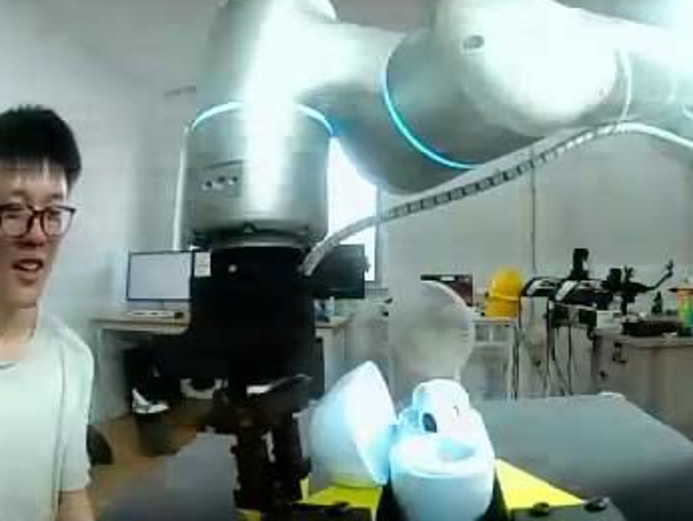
From where the camera is, is the point at x=451, y=329 the more distant one compared to the point at x=155, y=437? Yes or no?
no
Which object has the greater depth, the point at x=177, y=177 or the point at x=415, y=175?
the point at x=177, y=177
Is the point at x=457, y=161 more in the foreground than the point at x=517, y=357? Yes or no?
yes
